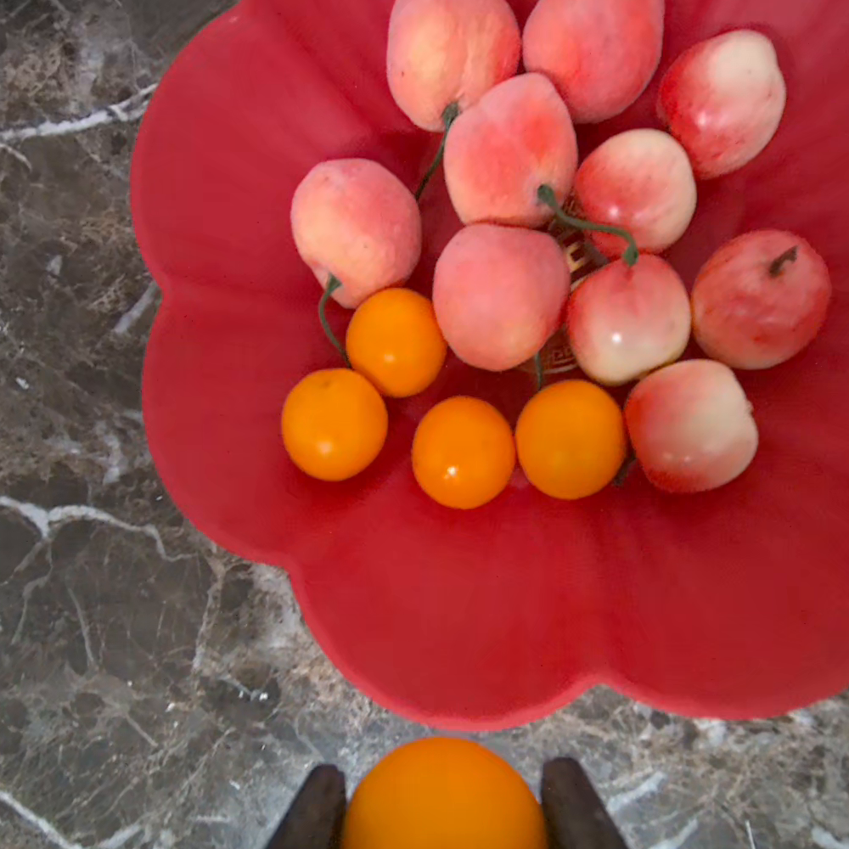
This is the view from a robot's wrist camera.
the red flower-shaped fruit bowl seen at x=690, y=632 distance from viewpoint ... 14.7cm
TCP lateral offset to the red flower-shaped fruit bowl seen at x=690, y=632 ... Right 6.2cm
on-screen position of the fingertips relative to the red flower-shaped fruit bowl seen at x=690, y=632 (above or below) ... Below
